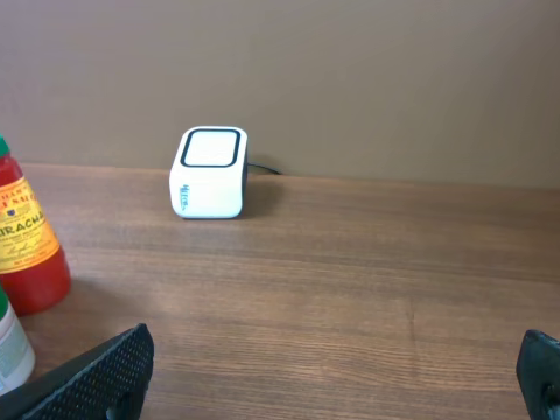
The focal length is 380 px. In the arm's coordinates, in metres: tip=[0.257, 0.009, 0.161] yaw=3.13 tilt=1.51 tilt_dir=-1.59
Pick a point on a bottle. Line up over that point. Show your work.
Bottle: pixel (14, 244)
Spot straight below the gripper: below the image
Gap right in the image ~ -0.258 m
Gap up in the image ~ 0.187 m
Image right, in the arm's axes = (cos(yaw), sin(yaw)) = (cos(3.13), sin(3.13)) = (-1.000, 0.012)
Image up, in the arm's axes = (-sin(yaw), cos(yaw)) = (-0.012, -1.000)
Move = gap right * image right + gap up * image up = -0.258 * (-1.000, 0.012) + 0.187 * (-0.012, -1.000) = (0.256, -0.190) m
Goal = tip + move = (0.257, 0.009) + (0.256, -0.190) = (0.513, -0.181) m
Distance to move = sqrt(0.256**2 + (-0.190)**2) = 0.319 m
Already lined up (within 0.02 m)? 0.319 >= 0.02, so no
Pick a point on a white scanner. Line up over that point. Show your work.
White scanner: pixel (208, 169)
Spot straight below the gripper: below the image
Gap right in the image ~ -0.158 m
Gap up in the image ~ 0.378 m
Image right, in the arm's axes = (cos(yaw), sin(yaw)) = (cos(3.13), sin(3.13)) = (-1.000, 0.012)
Image up, in the arm's axes = (-sin(yaw), cos(yaw)) = (-0.012, -1.000)
Move = gap right * image right + gap up * image up = -0.158 * (-1.000, 0.012) + 0.378 * (-0.012, -1.000) = (0.153, -0.380) m
Goal = tip + move = (0.257, 0.009) + (0.153, -0.380) = (0.410, -0.371) m
Distance to move = sqrt(0.153**2 + (-0.380)**2) = 0.410 m
Already lined up (within 0.02 m)? 0.410 >= 0.02, so no
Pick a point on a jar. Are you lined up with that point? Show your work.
Jar: pixel (1, 357)
Spot straight below the gripper: below the image
Gap right in the image ~ -0.209 m
Gap up in the image ~ 0.100 m
Image right, in the arm's axes = (cos(yaw), sin(yaw)) = (cos(3.13), sin(3.13)) = (-1.000, 0.012)
Image up, in the arm's axes = (-sin(yaw), cos(yaw)) = (-0.012, -1.000)
Move = gap right * image right + gap up * image up = -0.209 * (-1.000, 0.012) + 0.100 * (-0.012, -1.000) = (0.208, -0.103) m
Goal = tip + move = (0.257, 0.009) + (0.208, -0.103) = (0.465, -0.094) m
Distance to move = sqrt(0.208**2 + (-0.103)**2) = 0.232 m
Lined up (within 0.02 m)? 0.232 >= 0.02, so no
